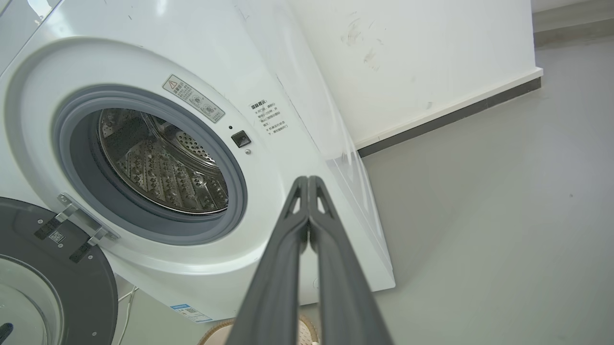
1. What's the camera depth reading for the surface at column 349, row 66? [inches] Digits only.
33.0
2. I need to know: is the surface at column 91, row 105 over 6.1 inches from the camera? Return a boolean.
True
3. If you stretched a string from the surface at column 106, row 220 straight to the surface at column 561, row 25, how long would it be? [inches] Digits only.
70.1
